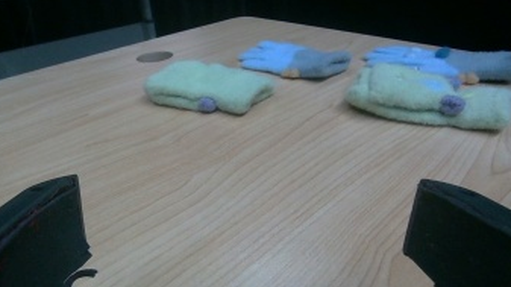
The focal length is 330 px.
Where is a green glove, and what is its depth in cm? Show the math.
Position in the image: (208, 87)
Endpoints: (146, 79), (270, 95)
Size in pixels = sqrt((270 - 146)^2 + (95 - 79)^2) = 125 px
Actual size: about 11.7 cm
Depth = focal length * actual size / size in pixels = 330 * 11.7 / 125 = 30.9 cm
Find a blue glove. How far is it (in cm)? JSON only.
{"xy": [296, 58], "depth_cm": 36.2}
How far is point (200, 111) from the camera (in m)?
0.30
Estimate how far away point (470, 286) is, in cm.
7.0
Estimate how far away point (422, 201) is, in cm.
8.2
